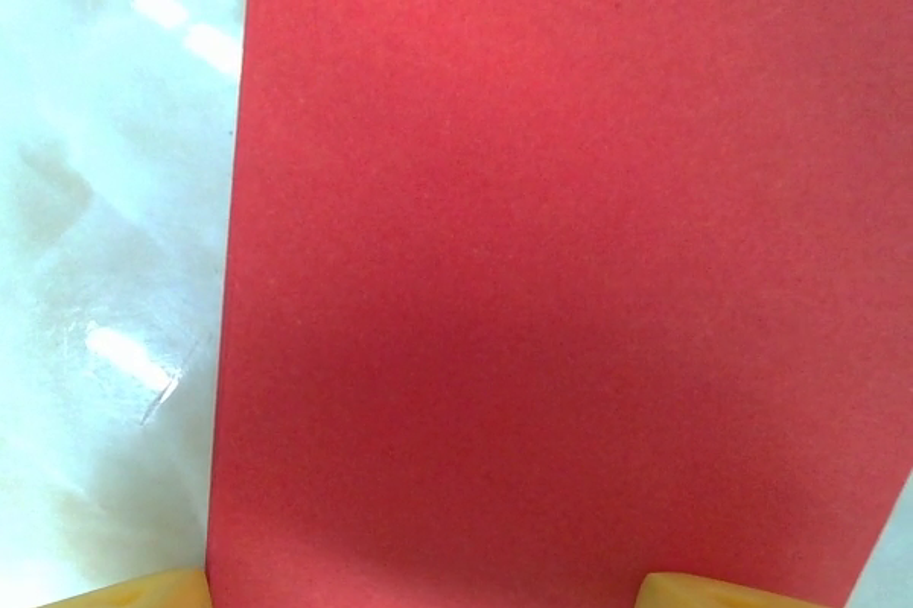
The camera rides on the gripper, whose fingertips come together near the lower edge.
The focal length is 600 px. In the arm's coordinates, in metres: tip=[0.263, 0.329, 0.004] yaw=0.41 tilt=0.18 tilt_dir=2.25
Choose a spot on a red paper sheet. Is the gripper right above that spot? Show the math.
Red paper sheet: at (569, 315)
Spot straight below the gripper: (430, 597)
Error right in the image ~ 0.019 m
Error up in the image ~ 0.045 m
Image right, in the arm's axes = (cos(yaw), sin(yaw)) = (cos(0.41), sin(0.41)) = (0.917, 0.399)
Image up, in the arm's axes = (-sin(yaw), cos(yaw)) = (-0.399, 0.917)
Move = error right * image right + error up * image up = 0.019 * (0.917, 0.399) + 0.045 * (-0.399, 0.917) = (-0.001, 0.049) m
Target = tip + move = (0.263, 0.329) + (-0.001, 0.049) = (0.262, 0.378) m
Length of the move = sqrt((-0.001)**2 + 0.049**2) = 0.049 m
Lined up (within 0.02 m)? 0.049 >= 0.02, so no
